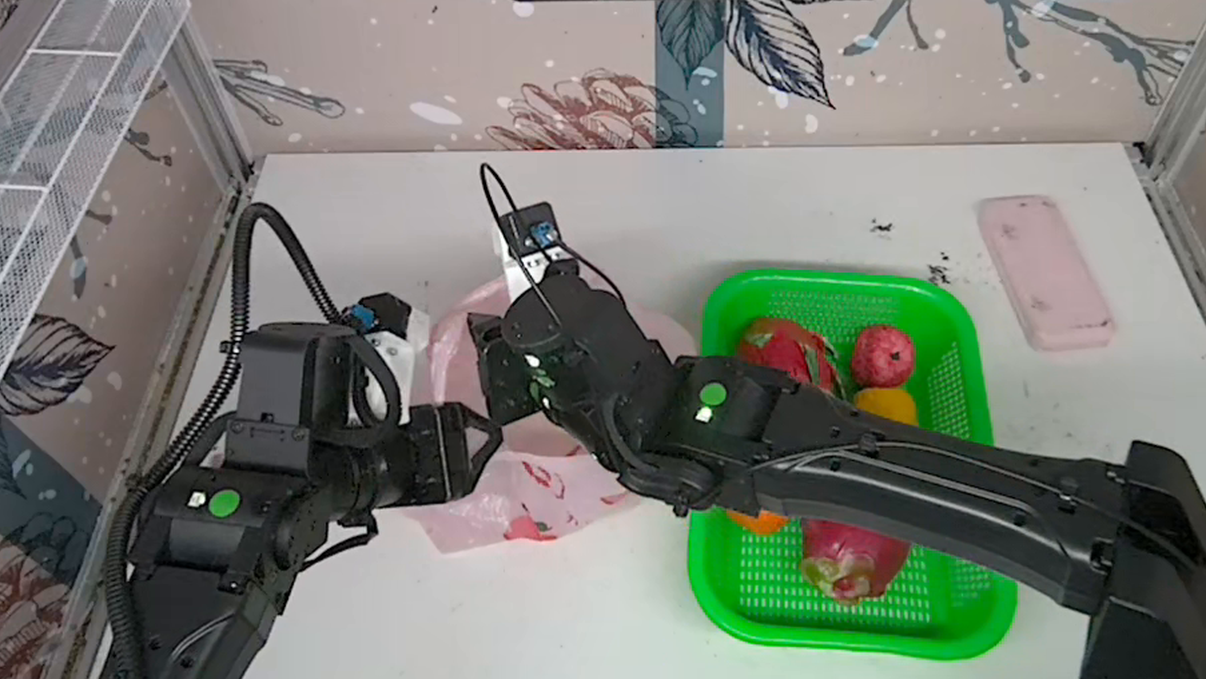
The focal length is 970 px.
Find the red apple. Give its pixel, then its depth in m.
(883, 353), 0.972 m
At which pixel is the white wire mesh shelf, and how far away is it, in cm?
(32, 142), 82.7 cm
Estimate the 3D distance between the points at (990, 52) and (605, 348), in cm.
84.4
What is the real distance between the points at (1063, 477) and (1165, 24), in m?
0.87
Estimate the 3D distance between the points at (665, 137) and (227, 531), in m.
0.86
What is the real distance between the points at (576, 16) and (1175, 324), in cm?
77.2
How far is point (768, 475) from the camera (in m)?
0.52
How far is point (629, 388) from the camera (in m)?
0.56
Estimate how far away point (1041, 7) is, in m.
1.14
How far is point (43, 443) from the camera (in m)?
0.90
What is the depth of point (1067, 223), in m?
1.18
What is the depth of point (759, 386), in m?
0.56
